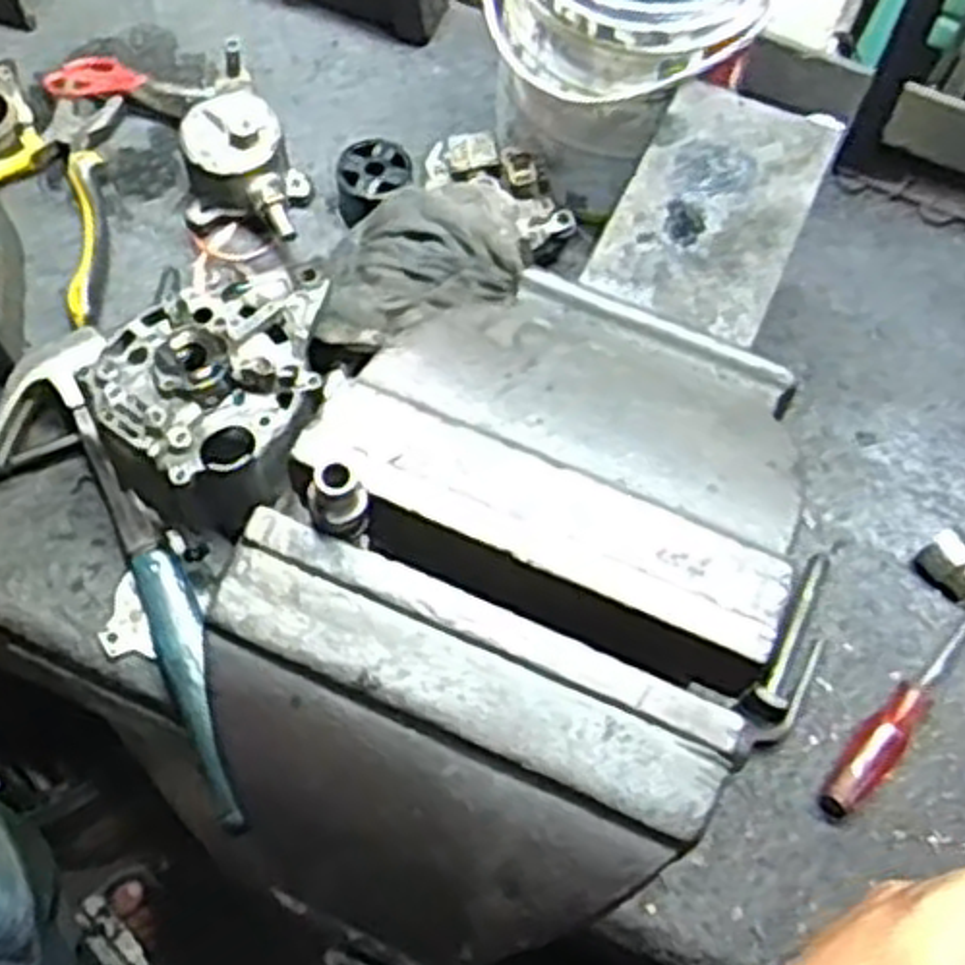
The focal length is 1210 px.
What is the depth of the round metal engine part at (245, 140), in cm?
84.0
